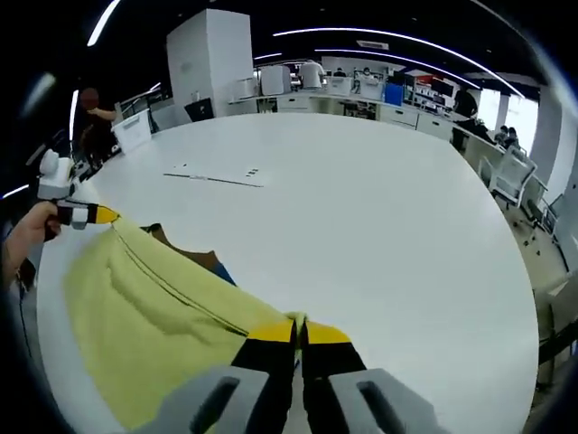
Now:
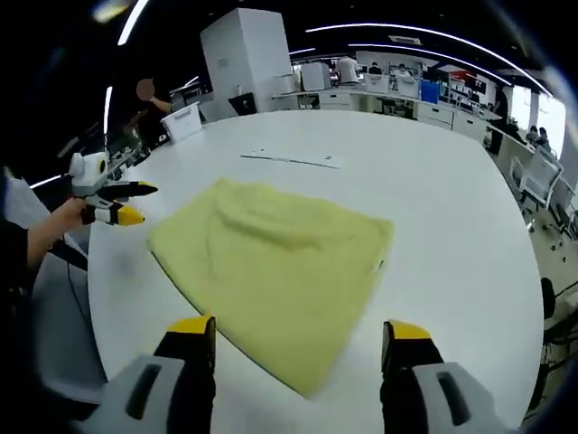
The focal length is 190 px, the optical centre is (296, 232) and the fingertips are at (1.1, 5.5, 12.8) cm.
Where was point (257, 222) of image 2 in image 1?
[138, 290]
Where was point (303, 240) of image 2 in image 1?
[178, 321]
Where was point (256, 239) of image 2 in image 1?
[136, 308]
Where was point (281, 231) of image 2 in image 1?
[157, 306]
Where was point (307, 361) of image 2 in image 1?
out of view
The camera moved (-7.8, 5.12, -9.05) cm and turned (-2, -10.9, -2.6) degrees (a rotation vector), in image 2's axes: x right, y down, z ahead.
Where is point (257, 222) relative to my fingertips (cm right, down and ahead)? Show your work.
Same point in image 1: (138, 290)
Lens distortion: too large to triangulate
Depth by eye ≈ 26.6 cm
Right of the camera = (x − centre x) × depth / focal length = (257 − 296) × 26.6 / 190 = -5.5 cm
Down from the camera = (y − centre y) × depth / focal length = (222 − 232) × 26.6 / 190 = -1.4 cm
From the fingertips = (right, down, depth) − fingertips = (-5.5, -1.4, 26.6) − (1.1, 5.5, 12.8) = (-6.6, -6.9, 13.8) cm
Between the fingers? no
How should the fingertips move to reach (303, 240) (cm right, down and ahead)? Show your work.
Same point in image 1: (178, 321)
Lens distortion: too large to triangulate
Depth by eye ≈ 23.0 cm
Right of the camera = (x − centre x) × depth / focal length = (303 − 296) × 23.0 / 190 = 0.8 cm
Down from the camera = (y − centre y) × depth / focal length = (240 − 232) × 23.0 / 190 = 1.0 cm
From the fingertips = (right, down, depth) − fingertips = (0.8, 1.0, 23.0) − (1.1, 5.5, 12.8) = (-0.3, -4.5, 10.2) cm
Between the fingers? no
